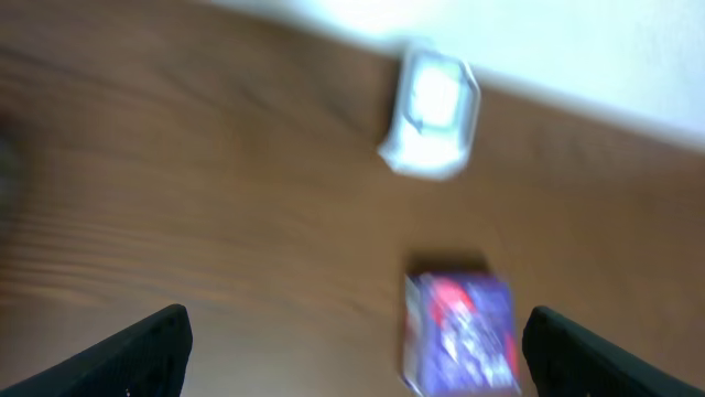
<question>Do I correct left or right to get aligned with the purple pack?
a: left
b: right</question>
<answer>b: right</answer>
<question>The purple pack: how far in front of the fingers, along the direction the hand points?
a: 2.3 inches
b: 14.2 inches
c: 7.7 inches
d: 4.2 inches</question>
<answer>c: 7.7 inches</answer>
